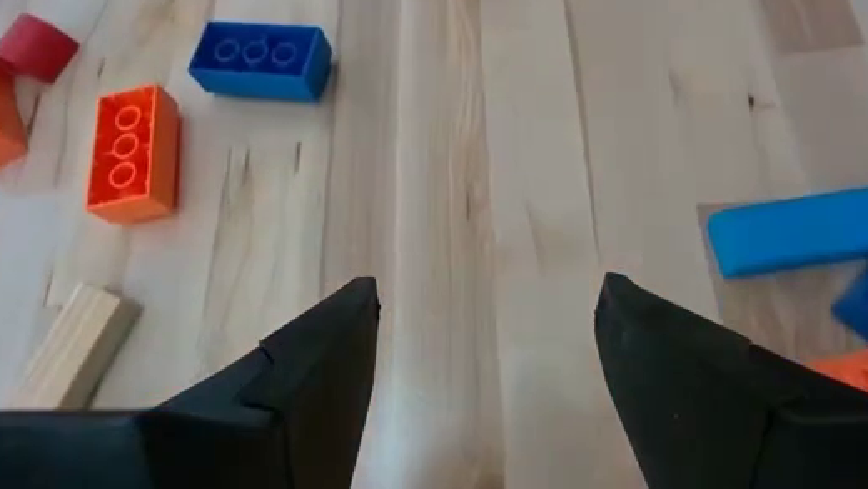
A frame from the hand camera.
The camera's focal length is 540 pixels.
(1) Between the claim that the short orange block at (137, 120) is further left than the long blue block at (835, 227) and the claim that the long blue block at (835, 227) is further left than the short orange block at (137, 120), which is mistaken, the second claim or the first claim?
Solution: the second claim
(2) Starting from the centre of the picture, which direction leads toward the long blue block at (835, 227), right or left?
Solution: right
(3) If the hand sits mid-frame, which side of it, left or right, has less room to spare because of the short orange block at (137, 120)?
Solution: left
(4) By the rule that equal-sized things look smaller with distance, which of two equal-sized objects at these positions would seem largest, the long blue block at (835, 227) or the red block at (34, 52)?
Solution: the long blue block
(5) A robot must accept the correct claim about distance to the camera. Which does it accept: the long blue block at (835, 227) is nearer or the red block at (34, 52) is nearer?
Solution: the long blue block is nearer
